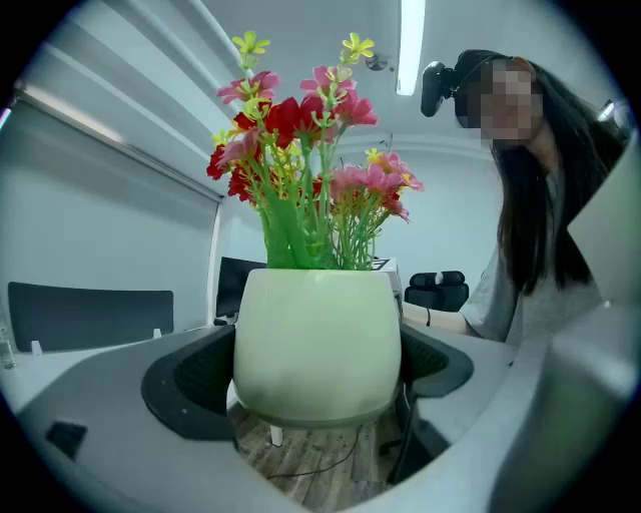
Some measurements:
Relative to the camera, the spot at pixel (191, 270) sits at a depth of 833 mm.
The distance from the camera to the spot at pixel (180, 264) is 756 mm.
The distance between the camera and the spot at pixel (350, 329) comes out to 55 mm.
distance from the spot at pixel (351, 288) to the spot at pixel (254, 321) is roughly 44 mm
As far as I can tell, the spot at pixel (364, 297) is 61 mm from the camera.
